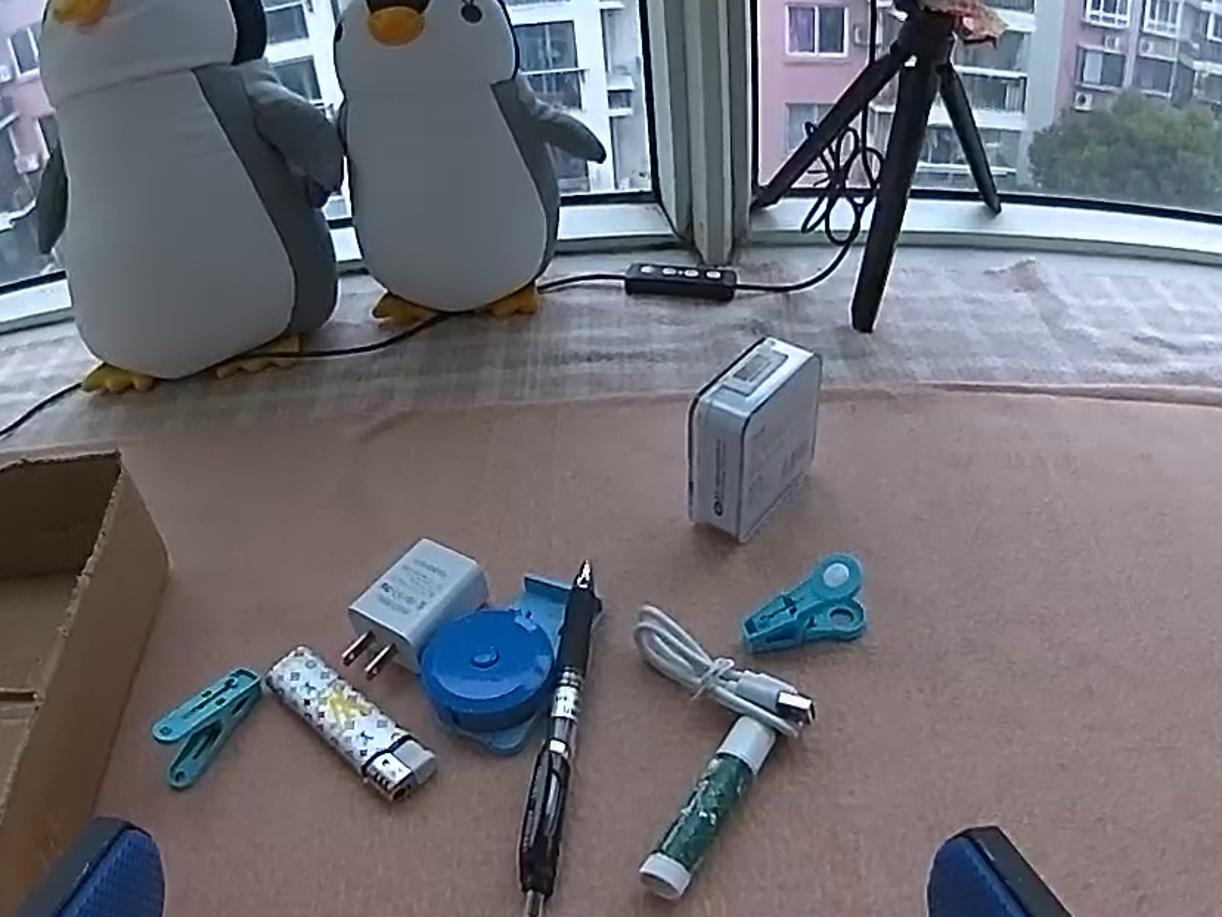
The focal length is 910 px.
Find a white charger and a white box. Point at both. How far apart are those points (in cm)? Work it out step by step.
White charger: at (411, 601), depth ~ 35.6 cm
White box: at (751, 440), depth ~ 35.3 cm
Difference across the image ~ 14.9 cm
Depth difference = 35.6 - 35.3 = 0.3 cm
Distance = sqrt(difference across the image**2 + depth difference**2) = sqrt(14.9**2 + 0.3**2) = 14.9 cm
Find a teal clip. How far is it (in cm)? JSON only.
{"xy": [208, 725], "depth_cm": 33.7}
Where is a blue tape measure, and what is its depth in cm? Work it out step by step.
Position in the image: (487, 678)
Opposite edges: (478, 742), (493, 607)
Span in pixels = sqrt((493 - 478)**2 + (742 - 607)**2) = 136 px
Real span ~ 5.3 cm
Distance from the camera = focal length * real span / span in pixels = 910 * 5.3 / 136 = 35.5 cm
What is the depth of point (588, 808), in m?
0.31
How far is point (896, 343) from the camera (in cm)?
49.4
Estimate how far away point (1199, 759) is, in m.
0.28
